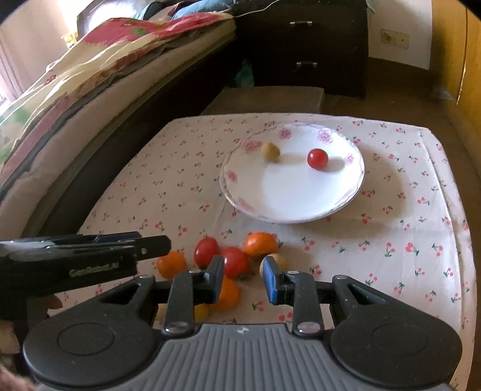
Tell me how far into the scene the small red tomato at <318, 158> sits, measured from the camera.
281 mm

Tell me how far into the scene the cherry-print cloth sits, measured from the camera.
208 mm

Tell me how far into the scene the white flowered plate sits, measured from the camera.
284 mm

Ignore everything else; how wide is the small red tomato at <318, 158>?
28 mm

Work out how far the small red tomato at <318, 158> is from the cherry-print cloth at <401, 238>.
149 mm

